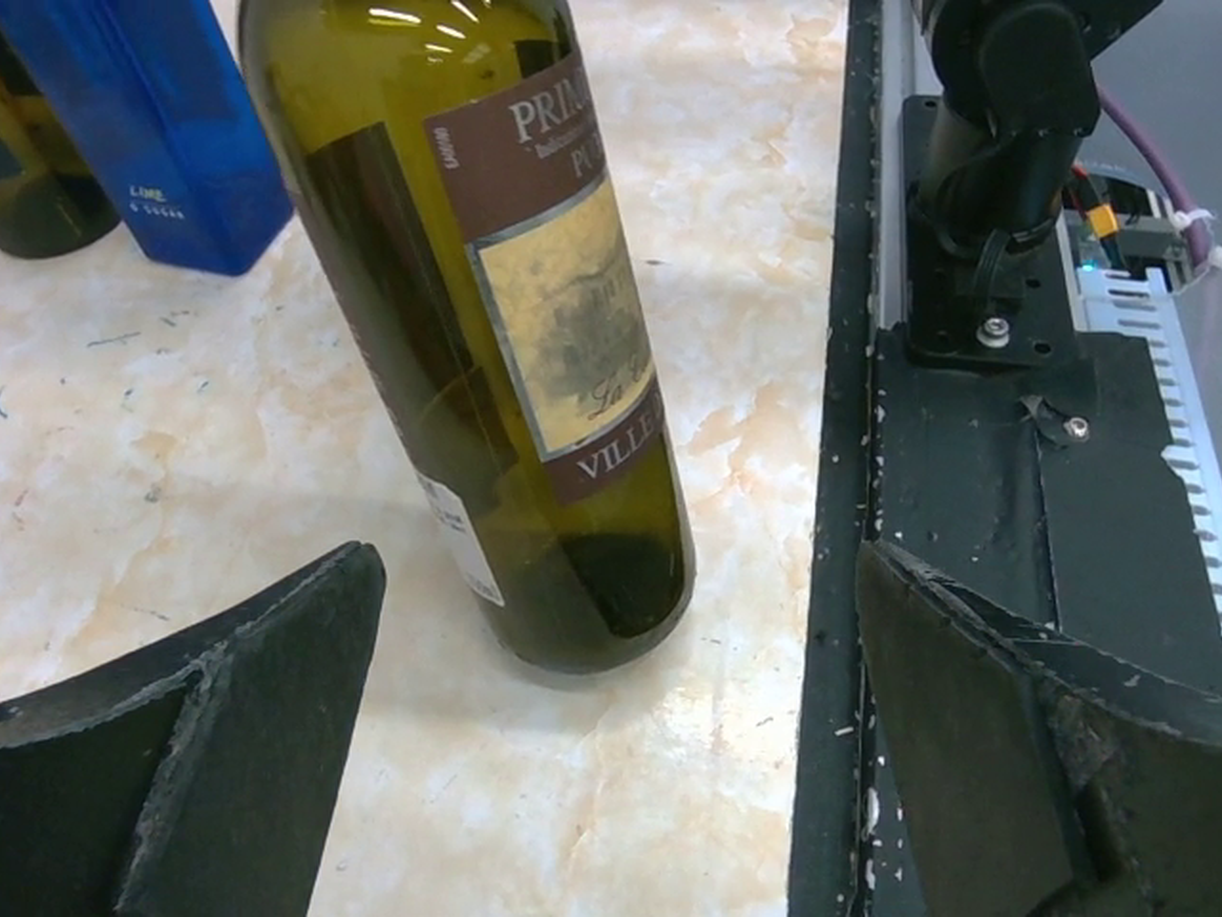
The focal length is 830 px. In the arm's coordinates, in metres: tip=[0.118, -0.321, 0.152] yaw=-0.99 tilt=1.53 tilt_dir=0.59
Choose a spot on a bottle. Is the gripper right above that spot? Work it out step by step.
Bottle: at (419, 94)
Spot straight below the gripper: (654, 794)
Gap right in the image: about -0.035 m
Gap up in the image: about 0.079 m
Image right, in the arm's axes = (cos(yaw), sin(yaw)) = (cos(-0.99), sin(-0.99)) = (0.549, -0.836)
Image up, in the arm's axes = (-sin(yaw), cos(yaw)) = (0.836, 0.549)
Move = gap right * image right + gap up * image up = -0.035 * (0.549, -0.836) + 0.079 * (0.836, 0.549) = (0.047, 0.073) m
Target = tip + move = (0.118, -0.321) + (0.047, 0.073) = (0.165, -0.248) m
Length of the move = sqrt(0.047^2 + 0.073^2) = 0.087 m
Lined up (within 0.02 m)? 0.087 >= 0.02, so no
